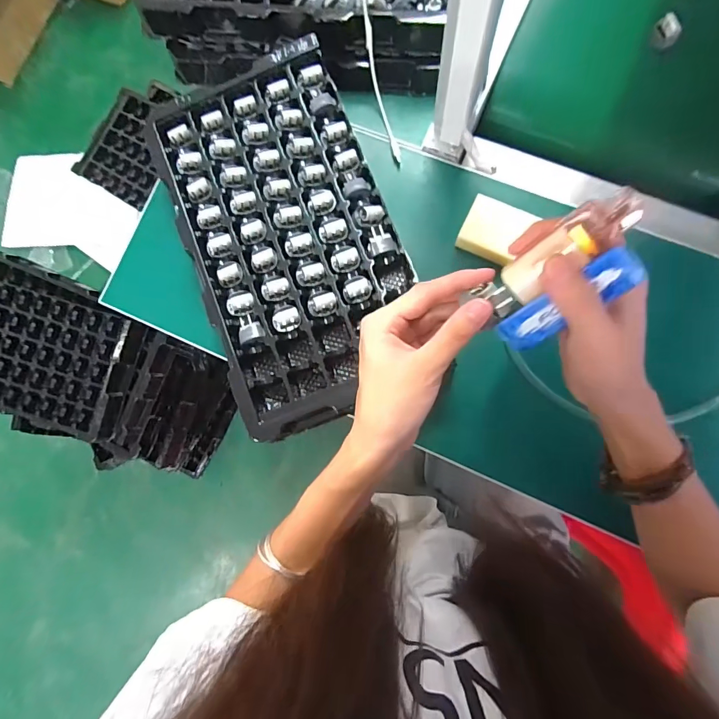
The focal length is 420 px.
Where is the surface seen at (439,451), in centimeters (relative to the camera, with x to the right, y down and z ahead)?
(8.6, 9.8, 44.4)

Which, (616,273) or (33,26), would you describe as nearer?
(616,273)

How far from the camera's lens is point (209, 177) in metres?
0.42

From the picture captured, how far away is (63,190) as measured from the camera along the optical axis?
1.41m

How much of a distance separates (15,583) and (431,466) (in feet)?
4.45

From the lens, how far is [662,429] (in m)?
0.27

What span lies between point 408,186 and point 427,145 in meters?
0.05

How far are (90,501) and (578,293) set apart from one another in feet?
4.74

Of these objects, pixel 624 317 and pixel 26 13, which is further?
pixel 26 13

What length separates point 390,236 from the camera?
16.07 inches

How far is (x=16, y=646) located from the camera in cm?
116.9

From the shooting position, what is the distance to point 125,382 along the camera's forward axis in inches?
26.41

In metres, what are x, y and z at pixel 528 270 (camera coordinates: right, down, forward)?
(0.096, -0.050, 0.236)

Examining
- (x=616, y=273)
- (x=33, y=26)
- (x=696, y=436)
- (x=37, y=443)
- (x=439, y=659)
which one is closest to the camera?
(x=616, y=273)

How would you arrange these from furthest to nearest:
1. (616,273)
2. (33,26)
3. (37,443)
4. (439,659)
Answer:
1. (33,26)
2. (37,443)
3. (439,659)
4. (616,273)

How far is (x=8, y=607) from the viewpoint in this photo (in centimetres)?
117.0

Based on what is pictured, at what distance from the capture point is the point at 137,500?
3.923 feet

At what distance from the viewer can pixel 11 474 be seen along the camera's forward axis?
1.23 metres

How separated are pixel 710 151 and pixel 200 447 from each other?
1.20 metres

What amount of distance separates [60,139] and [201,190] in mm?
1531

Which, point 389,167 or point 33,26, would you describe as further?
point 33,26

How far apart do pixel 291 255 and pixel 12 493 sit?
1.36m

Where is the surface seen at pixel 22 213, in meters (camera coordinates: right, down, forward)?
(-1.101, -0.477, 1.357)
